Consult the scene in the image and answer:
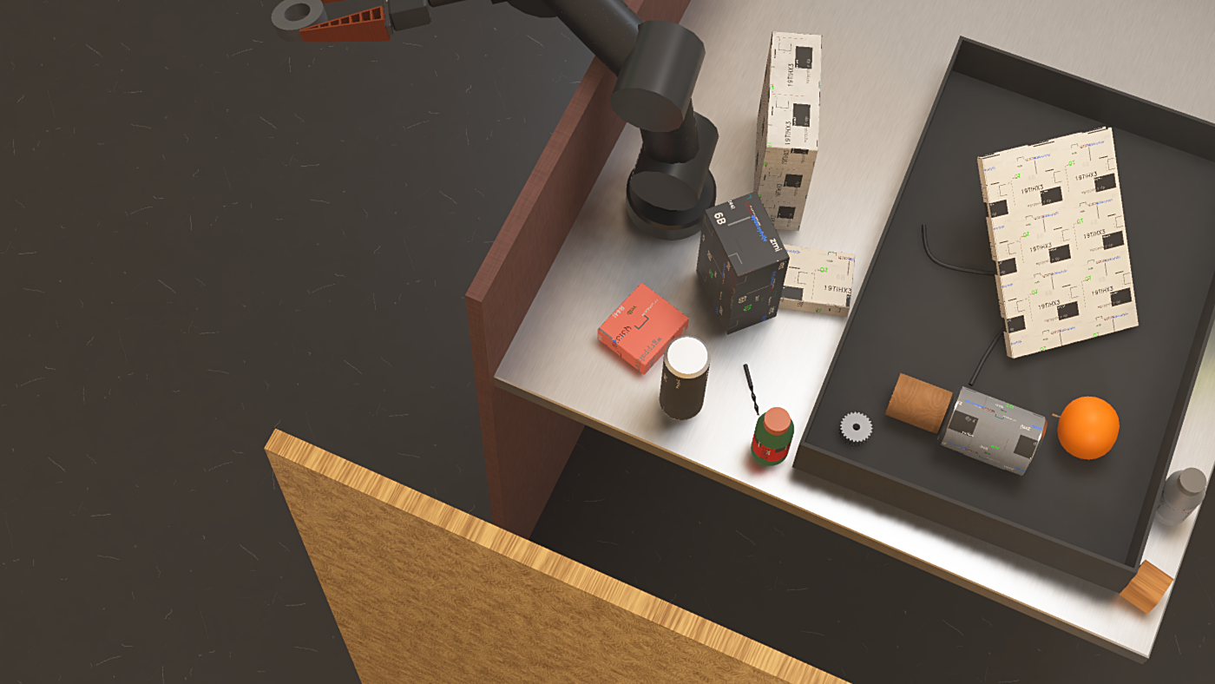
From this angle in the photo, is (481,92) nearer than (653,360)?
No

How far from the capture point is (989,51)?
236.8cm

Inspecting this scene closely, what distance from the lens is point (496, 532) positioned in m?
1.567

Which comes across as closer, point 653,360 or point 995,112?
point 653,360

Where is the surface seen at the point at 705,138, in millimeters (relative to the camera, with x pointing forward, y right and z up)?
(2231, 116, 242)

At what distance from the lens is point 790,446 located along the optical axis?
2189 millimetres

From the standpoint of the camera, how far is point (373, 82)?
10.898ft

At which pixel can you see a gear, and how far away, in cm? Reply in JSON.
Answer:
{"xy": [857, 424], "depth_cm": 221.3}

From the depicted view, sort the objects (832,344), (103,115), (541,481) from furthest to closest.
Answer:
(103,115), (541,481), (832,344)

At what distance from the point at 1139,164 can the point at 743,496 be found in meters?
0.913

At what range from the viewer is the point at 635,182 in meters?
2.235

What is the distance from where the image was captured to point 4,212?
3.203m

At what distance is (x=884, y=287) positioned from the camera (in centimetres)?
230.3

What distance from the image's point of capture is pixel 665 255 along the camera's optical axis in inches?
91.30

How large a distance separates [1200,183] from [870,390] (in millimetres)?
521

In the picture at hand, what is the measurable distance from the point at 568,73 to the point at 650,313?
1.176 meters

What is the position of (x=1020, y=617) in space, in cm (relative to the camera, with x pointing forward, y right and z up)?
(293.8, 64.7, -43.2)

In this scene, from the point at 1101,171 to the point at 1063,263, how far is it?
0.386ft
